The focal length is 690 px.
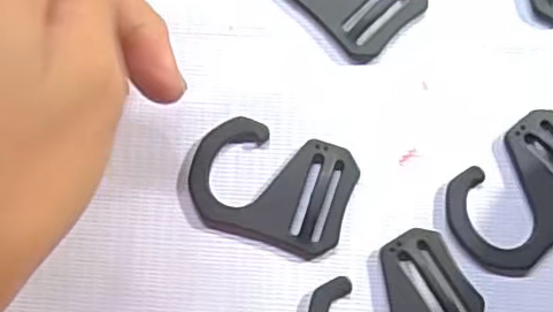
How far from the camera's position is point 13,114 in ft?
0.423

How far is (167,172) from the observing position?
8.50 inches

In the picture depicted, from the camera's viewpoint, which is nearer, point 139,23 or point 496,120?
point 139,23

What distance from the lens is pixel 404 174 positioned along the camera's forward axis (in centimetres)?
21.4

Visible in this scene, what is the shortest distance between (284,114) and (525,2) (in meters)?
0.086

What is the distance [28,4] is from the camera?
135mm

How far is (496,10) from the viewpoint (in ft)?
0.742

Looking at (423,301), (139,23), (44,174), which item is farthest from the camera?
(423,301)

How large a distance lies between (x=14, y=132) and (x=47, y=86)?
0.011 m

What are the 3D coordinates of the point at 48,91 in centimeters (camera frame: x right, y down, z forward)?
(-4.4, -1.3, 13.4)

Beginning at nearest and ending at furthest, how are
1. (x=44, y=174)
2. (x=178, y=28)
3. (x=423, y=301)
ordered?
(x=44, y=174) → (x=423, y=301) → (x=178, y=28)

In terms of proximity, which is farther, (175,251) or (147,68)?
(175,251)

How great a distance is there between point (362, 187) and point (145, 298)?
0.075m

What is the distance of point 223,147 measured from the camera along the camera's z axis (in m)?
0.217

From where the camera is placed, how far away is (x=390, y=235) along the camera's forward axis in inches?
8.30

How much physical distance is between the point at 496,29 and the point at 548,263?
7.6 centimetres

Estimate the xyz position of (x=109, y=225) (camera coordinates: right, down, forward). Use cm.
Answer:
(-5.2, 2.1, 21.2)

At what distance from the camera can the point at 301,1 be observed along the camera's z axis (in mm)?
225

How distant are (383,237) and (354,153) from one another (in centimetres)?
2.8

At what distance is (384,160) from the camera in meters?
0.216

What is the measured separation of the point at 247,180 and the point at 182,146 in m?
0.023

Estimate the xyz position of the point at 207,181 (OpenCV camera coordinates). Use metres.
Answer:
(-0.022, 0.008, 0.215)
